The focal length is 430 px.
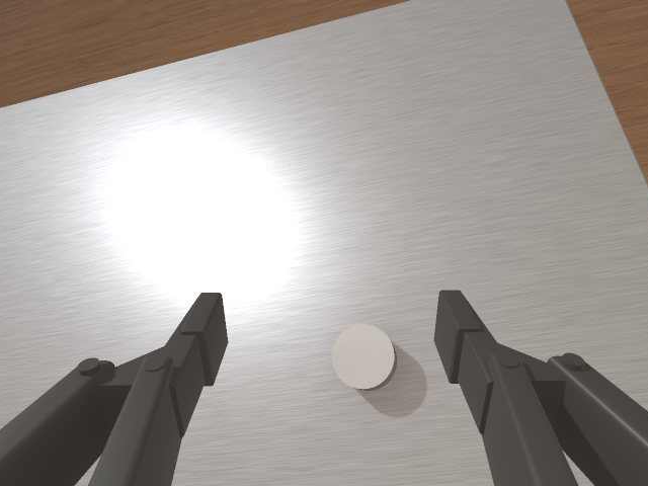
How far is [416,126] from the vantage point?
314 millimetres

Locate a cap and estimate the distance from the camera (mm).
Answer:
[363,357], 241 mm

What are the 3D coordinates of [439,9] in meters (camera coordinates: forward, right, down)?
(0.350, 0.096, -0.192)

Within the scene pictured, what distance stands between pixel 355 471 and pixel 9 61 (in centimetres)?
243.0

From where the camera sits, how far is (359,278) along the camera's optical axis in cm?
28.1

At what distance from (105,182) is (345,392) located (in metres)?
0.267

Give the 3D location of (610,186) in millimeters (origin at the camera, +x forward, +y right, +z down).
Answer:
(264, 180, -35)

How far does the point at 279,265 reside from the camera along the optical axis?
0.298m

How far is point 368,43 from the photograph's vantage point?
13.96 inches

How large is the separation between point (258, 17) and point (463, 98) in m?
1.608

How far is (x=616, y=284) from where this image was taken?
0.798ft

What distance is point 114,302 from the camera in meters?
0.319

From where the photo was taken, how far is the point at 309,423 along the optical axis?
0.837 ft

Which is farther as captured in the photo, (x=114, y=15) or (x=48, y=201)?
(x=114, y=15)

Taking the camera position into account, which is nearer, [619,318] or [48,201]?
[619,318]

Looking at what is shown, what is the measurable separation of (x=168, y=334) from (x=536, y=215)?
0.258m

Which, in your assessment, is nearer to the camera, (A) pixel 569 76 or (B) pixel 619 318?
(B) pixel 619 318

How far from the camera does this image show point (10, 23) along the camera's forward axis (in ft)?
6.771
